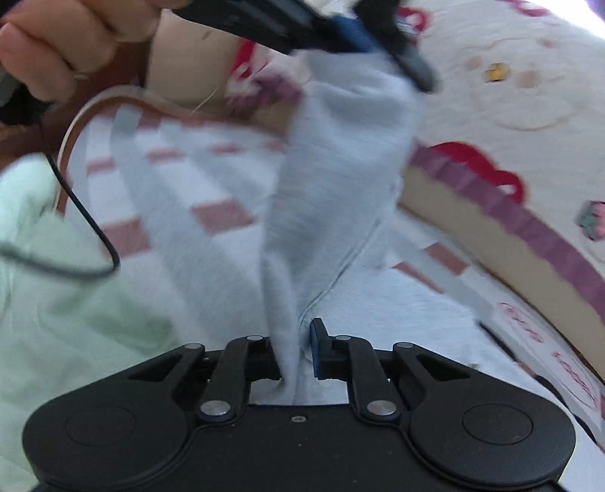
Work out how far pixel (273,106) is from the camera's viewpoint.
Close to 27.8 inches.
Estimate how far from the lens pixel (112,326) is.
It's 6.1 inches away.
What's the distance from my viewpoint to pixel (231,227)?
Roughly 12.4 inches from the viewpoint.
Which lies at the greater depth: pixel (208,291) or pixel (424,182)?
Farther: pixel (424,182)
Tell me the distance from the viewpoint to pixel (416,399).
Somewhere near 2.5 inches.
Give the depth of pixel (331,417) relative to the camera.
The depth is 2.1 inches.
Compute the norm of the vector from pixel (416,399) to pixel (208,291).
The distance is about 7.5 inches.
